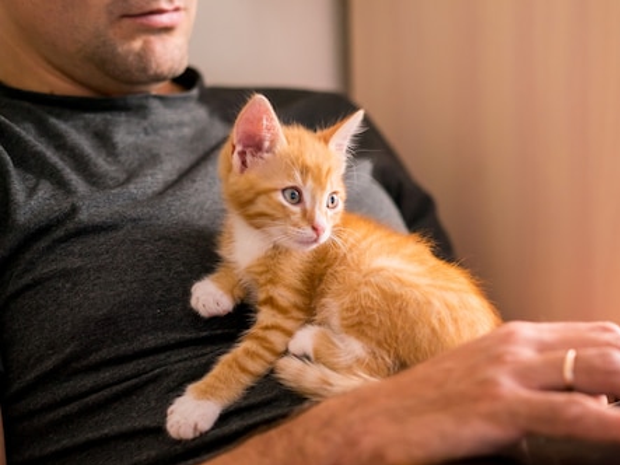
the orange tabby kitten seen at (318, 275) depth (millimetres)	911
